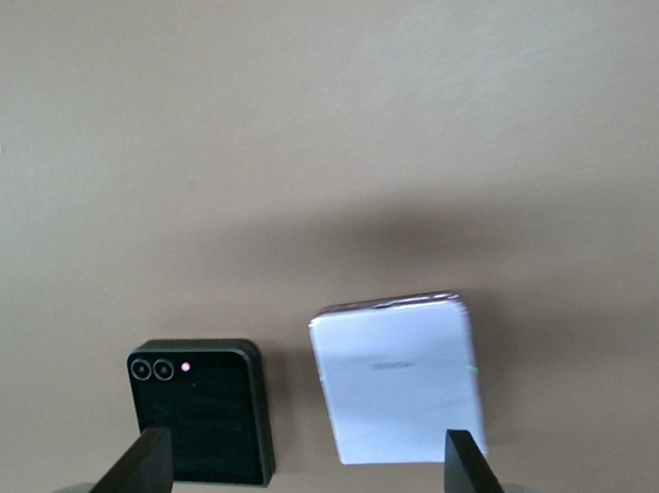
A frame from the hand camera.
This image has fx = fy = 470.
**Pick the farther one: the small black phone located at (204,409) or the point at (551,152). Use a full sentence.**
Looking at the small black phone located at (204,409) and the point at (551,152), the one further back is the small black phone located at (204,409).

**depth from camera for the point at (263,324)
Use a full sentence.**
Seen from the camera, the point at (263,324) lies at a depth of 25 cm.

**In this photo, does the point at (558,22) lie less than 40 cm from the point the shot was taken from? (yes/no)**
yes

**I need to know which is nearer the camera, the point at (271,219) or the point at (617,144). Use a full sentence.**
Of the point at (617,144) and the point at (271,219), the one nearer the lens is the point at (617,144).

